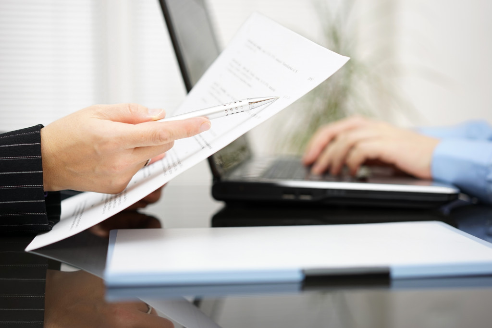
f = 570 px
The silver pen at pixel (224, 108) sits 415 millimetres from the camera.
